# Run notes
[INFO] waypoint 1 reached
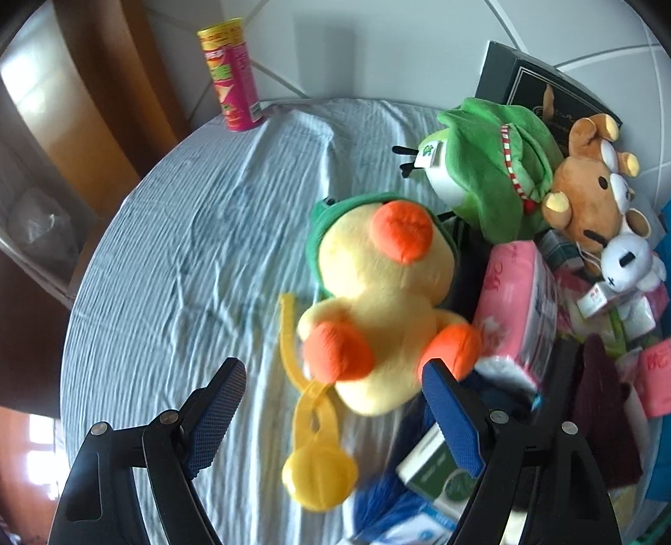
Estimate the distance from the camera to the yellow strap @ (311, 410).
about 0.186 metres
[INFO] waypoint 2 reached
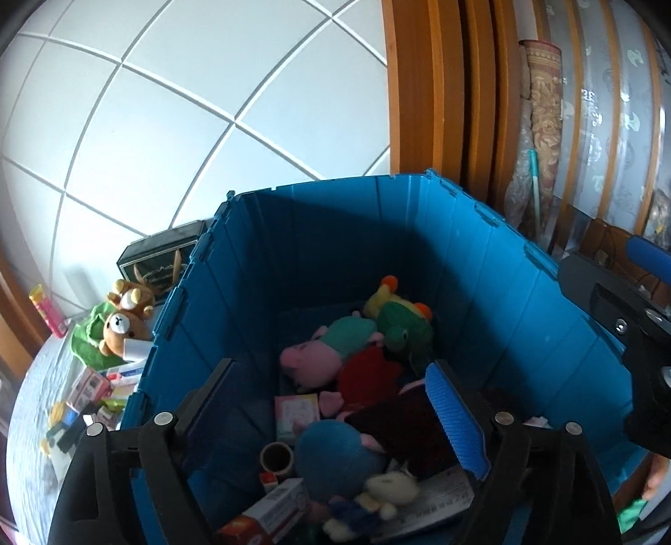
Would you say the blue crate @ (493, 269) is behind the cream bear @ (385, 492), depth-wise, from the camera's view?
yep
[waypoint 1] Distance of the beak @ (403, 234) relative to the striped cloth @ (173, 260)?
about 0.268 metres
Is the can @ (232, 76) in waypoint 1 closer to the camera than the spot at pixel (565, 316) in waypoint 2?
nope
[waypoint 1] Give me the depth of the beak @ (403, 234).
about 0.175 metres
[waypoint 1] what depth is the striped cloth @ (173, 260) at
about 0.288 metres
